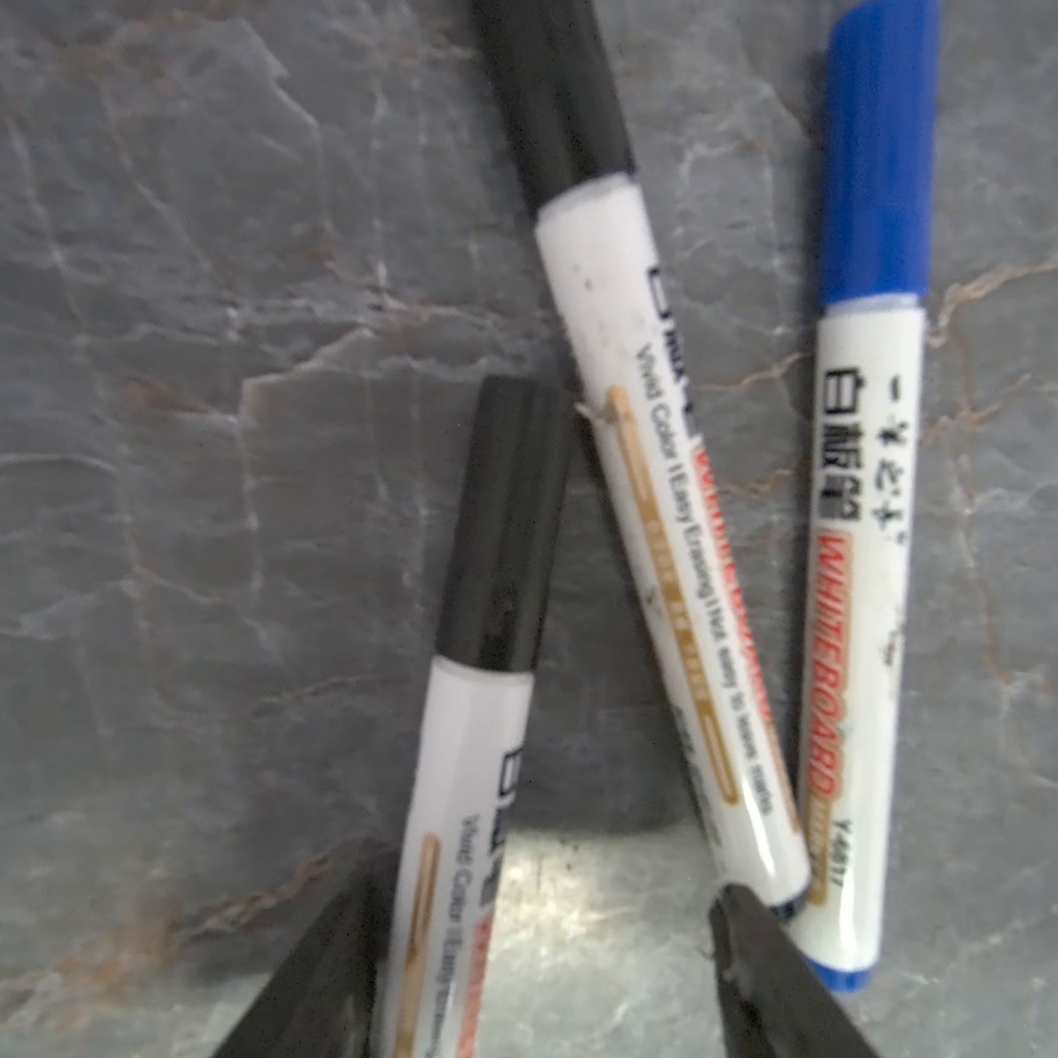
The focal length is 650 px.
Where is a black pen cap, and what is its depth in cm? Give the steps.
Position in the image: (495, 594)
Opposite edges: (458, 516), (556, 533)
Apparent size = √((556 - 458)² + (533 - 516)²) = 99 px
True size ≈ 1.3 cm
Depth = focal length × true size / apparent size = 650 × 1.3 / 99 = 8.5 cm
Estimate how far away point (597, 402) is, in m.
0.084
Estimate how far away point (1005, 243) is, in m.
0.104
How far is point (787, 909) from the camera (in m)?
0.106
